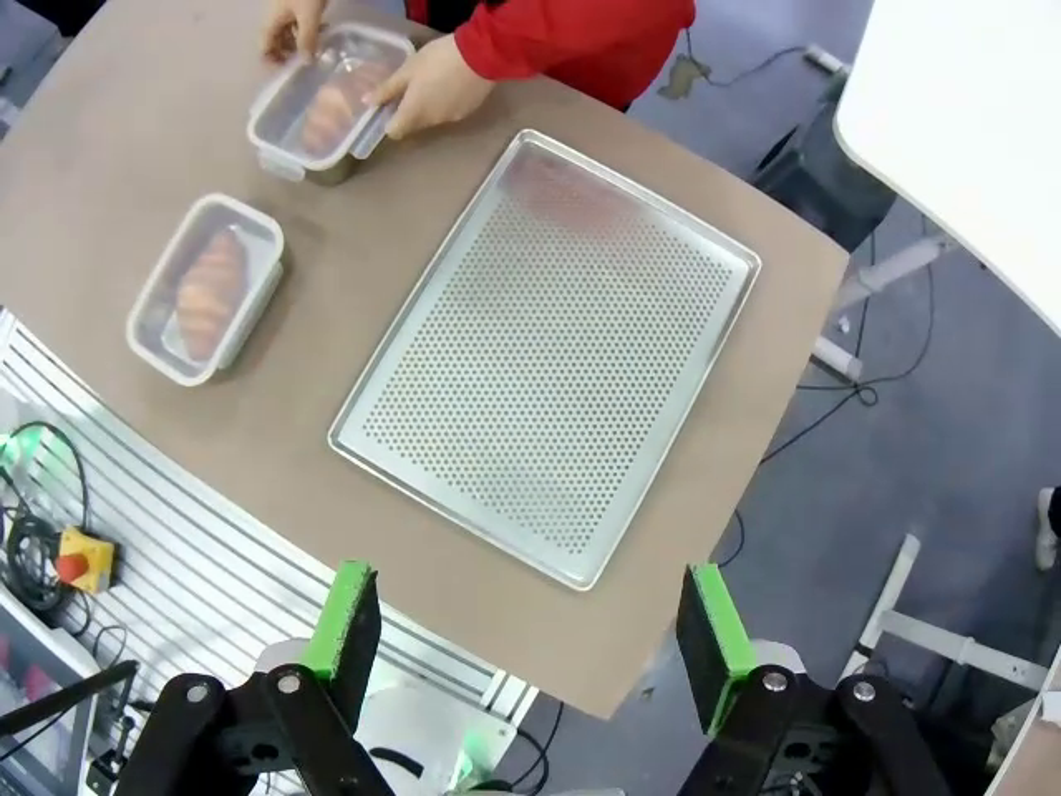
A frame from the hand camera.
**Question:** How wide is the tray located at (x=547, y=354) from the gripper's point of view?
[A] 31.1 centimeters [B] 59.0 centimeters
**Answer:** [A] 31.1 centimeters

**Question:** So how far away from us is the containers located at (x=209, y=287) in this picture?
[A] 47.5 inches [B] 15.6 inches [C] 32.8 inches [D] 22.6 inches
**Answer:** [D] 22.6 inches

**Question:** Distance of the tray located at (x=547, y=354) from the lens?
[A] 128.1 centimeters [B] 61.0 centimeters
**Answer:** [B] 61.0 centimeters

